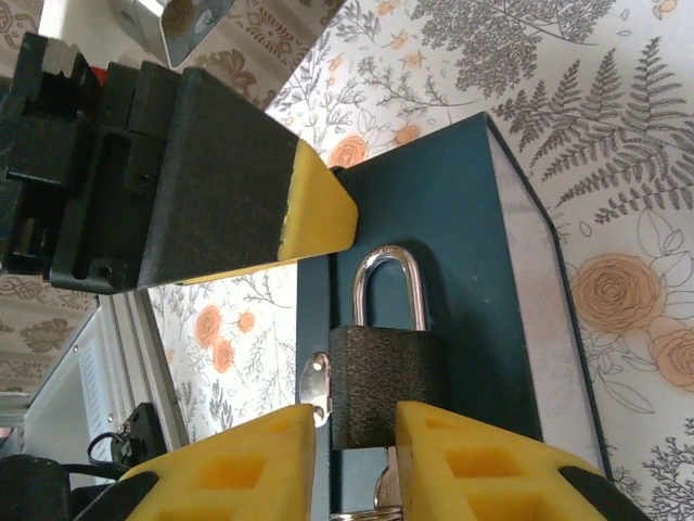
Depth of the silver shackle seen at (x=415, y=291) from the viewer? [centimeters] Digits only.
11.9
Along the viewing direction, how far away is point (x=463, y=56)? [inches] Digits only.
11.8
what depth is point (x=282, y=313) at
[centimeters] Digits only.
34.3
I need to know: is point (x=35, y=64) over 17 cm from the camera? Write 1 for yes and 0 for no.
0
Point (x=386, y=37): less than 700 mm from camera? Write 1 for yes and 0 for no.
1
